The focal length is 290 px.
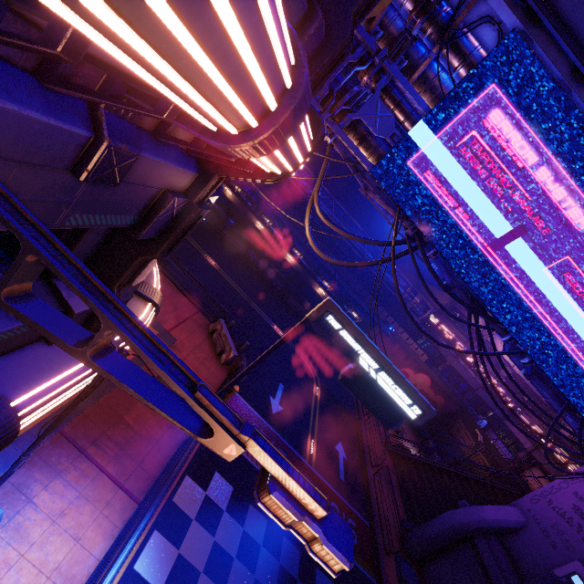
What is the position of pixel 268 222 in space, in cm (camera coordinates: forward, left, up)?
(3241, 258, 775)

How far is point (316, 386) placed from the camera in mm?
22344

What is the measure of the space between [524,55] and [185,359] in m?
15.0

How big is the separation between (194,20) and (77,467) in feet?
33.0

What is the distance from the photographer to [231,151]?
218 cm

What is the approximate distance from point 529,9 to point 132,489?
15699mm

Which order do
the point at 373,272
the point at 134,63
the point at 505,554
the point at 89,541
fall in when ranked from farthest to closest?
1. the point at 373,272
2. the point at 505,554
3. the point at 89,541
4. the point at 134,63

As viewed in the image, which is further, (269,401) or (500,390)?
(500,390)

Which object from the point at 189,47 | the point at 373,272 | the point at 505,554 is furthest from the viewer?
the point at 373,272

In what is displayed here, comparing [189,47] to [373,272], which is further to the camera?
[373,272]

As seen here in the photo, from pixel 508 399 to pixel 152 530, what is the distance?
38.0 meters

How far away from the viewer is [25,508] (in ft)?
21.0

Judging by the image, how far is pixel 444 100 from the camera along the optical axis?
777 cm

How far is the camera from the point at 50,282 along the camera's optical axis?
4.05 meters

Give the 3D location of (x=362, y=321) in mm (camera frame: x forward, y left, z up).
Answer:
(33812, -8189, -3434)

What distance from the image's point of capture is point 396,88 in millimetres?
8922

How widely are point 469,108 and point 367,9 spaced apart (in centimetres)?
587

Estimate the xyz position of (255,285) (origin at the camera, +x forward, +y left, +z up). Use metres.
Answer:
(27.42, 3.47, 0.64)

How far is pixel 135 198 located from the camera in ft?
10.5

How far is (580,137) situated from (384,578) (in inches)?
718

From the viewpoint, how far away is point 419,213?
9.12m

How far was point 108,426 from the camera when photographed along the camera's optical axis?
29.0ft

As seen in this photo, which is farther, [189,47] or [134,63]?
[134,63]
